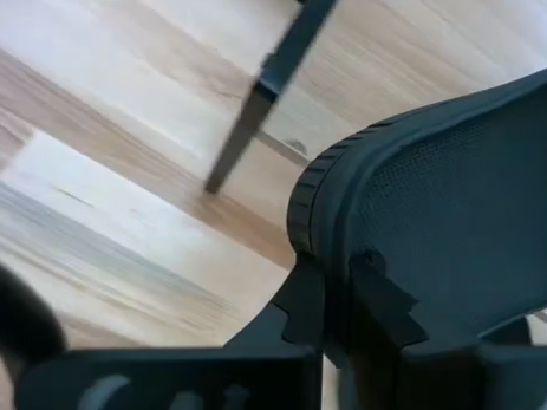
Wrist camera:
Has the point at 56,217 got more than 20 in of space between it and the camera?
no
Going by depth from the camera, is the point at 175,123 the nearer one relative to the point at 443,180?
no
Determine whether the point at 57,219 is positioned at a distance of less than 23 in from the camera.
yes
